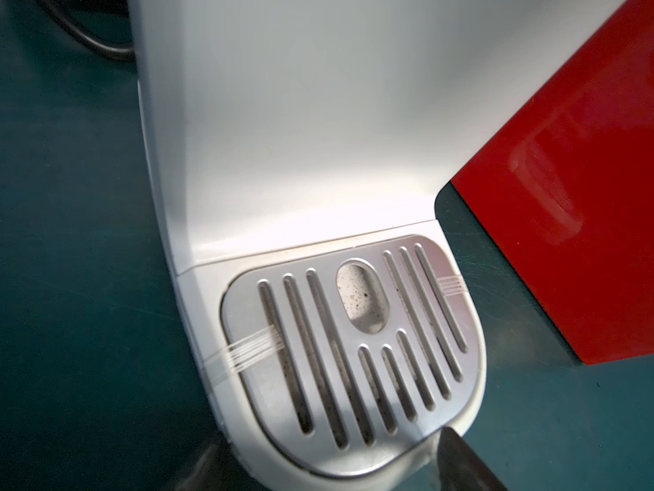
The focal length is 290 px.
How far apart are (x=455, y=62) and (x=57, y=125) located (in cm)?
13.9

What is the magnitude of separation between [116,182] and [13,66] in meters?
0.06

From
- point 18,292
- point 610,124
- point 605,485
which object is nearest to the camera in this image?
point 18,292

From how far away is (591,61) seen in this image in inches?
4.55

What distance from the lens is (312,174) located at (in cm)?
9.0

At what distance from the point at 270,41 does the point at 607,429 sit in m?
0.23

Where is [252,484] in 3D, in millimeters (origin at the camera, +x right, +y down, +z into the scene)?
(-23, 70, 92)

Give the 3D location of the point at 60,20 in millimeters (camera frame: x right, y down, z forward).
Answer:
(-105, -83, 120)

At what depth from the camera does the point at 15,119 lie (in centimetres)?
10.9

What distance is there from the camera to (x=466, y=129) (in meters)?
0.10

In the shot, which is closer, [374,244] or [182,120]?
[182,120]

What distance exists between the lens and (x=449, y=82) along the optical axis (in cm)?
8.1

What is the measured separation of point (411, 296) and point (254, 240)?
0.198 feet

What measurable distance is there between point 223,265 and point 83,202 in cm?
6.0

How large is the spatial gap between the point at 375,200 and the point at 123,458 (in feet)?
0.36

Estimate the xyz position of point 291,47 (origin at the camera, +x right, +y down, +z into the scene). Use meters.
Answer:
(-0.007, -0.037, 0.059)

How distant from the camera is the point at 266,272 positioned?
9.4 centimetres

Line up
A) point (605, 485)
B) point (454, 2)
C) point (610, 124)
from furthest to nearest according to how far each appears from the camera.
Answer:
1. point (605, 485)
2. point (610, 124)
3. point (454, 2)

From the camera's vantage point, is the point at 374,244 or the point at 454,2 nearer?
the point at 454,2

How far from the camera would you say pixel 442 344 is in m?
0.11

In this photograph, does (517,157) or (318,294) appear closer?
(318,294)

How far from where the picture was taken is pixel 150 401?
9.2 cm

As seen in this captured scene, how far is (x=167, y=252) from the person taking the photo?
3.77 inches
